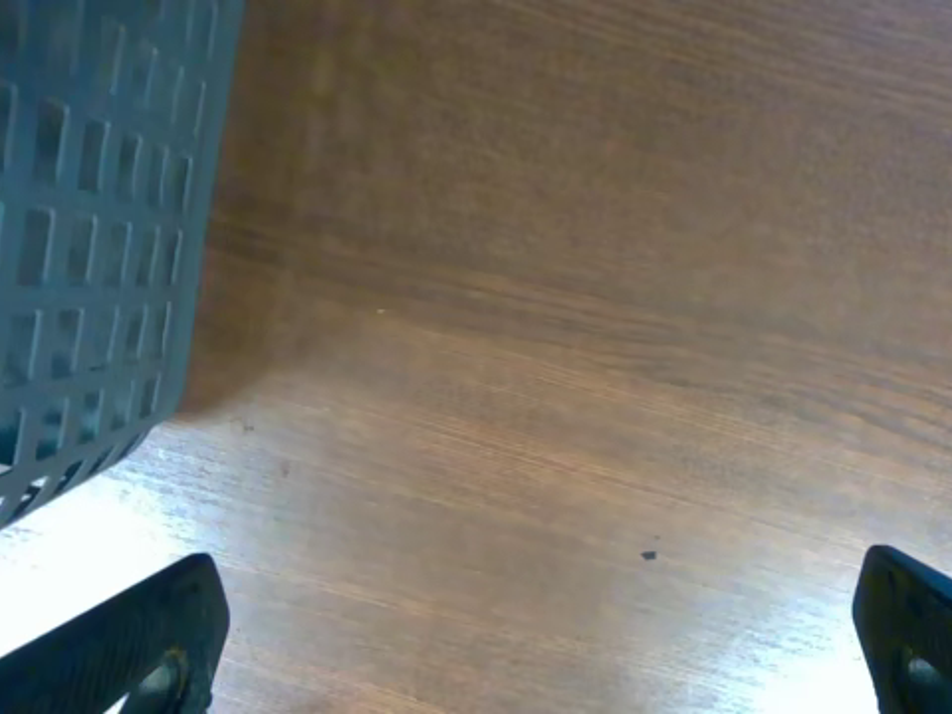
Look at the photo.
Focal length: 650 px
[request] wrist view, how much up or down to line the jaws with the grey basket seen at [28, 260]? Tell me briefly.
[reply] 0.5 centimeters up relative to the gripper axis.
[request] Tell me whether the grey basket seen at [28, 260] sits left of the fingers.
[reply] Yep.
